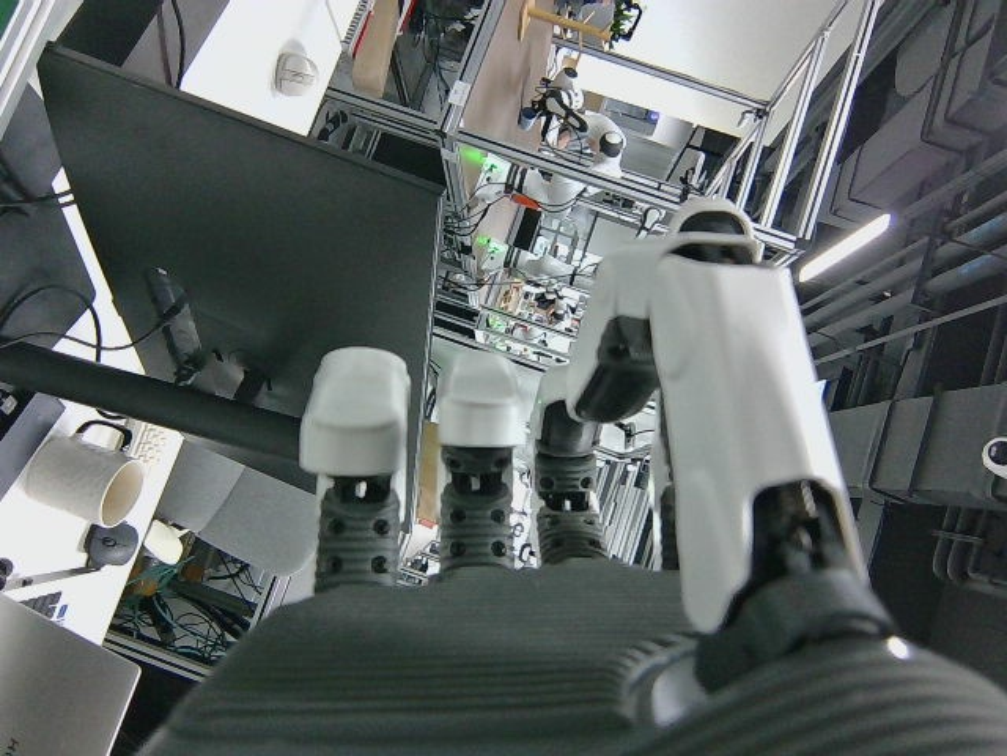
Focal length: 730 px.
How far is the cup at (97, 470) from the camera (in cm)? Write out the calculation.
True size ≈ 11.7 cm
Opposite edges: (41, 449), (141, 487)
Size in pixels = √((141 - 41)² + (487 - 449)²) = 107 px
Depth = focal length · true size / size in pixels = 730 · 11.7 / 107 = 79.8 cm
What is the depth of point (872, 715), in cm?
12.1
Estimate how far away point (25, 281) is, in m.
0.70
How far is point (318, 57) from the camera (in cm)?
120.1
